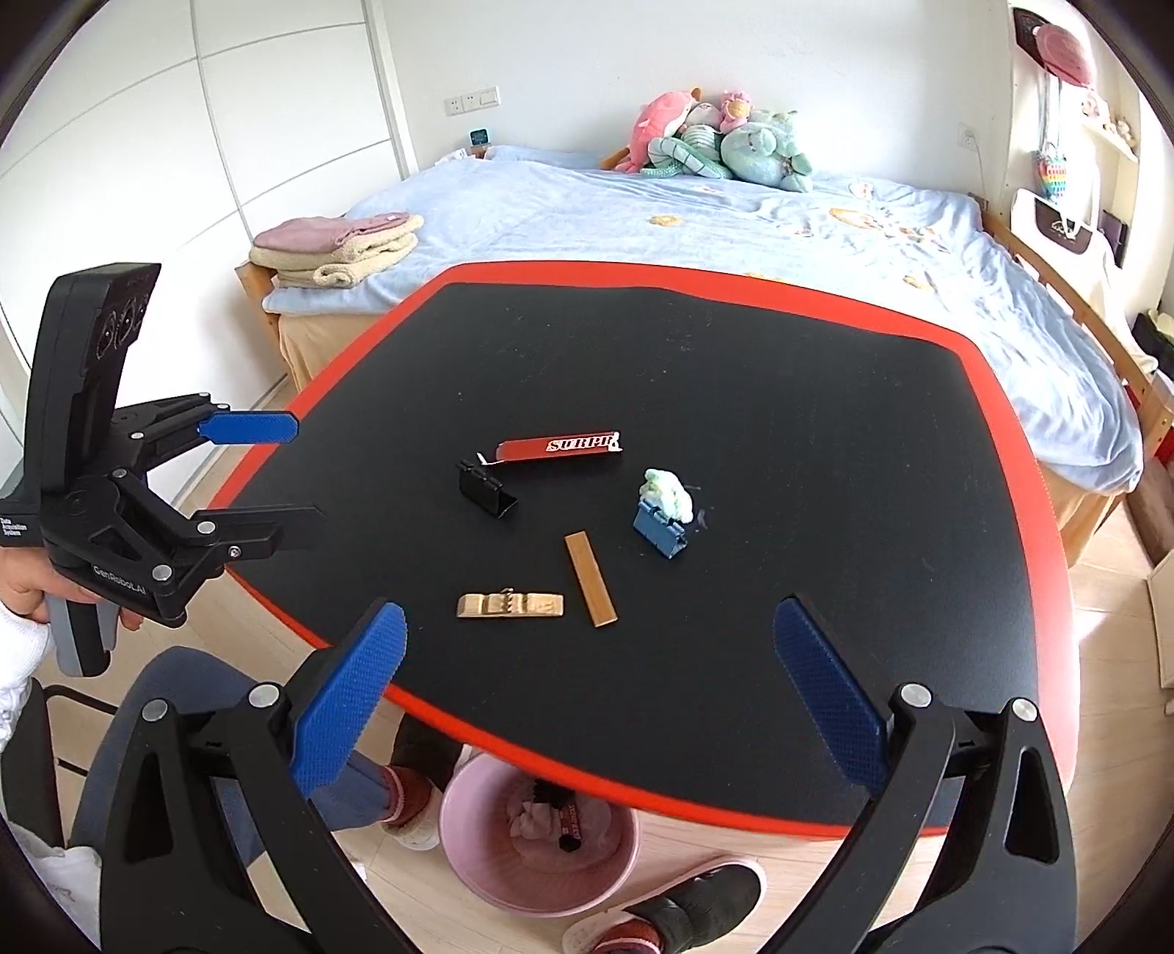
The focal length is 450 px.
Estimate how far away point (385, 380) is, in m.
0.41
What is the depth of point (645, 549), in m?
0.26
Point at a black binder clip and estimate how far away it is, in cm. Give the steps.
Position in the image: (486, 490)
Edges: (458, 463), (505, 514)
Apparent size = √((505 − 458)² + (514 − 463)²) = 69 px
Physical size ≈ 4.6 cm
Distance from the camera = focal length × physical size ÷ apparent size = 450 × 4.6 ÷ 69 = 30.0 cm
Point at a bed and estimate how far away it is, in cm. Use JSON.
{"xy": [734, 221], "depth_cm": 79.9}
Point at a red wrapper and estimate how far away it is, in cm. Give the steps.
Position in the image: (562, 446)
Edges: (494, 453), (619, 441)
Apparent size = √((619 − 494)² + (453 − 441)²) = 126 px
Physical size ≈ 8.4 cm
Distance from the camera = focal length × physical size ÷ apparent size = 450 × 8.4 ÷ 126 = 30.0 cm
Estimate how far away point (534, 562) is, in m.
0.26
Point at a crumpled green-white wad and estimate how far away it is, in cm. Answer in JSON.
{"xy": [666, 492], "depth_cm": 25.9}
